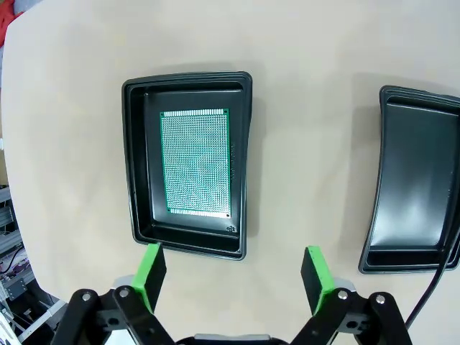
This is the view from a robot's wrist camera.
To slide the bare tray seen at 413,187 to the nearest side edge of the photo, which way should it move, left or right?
right
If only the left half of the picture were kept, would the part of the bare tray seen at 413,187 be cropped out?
yes
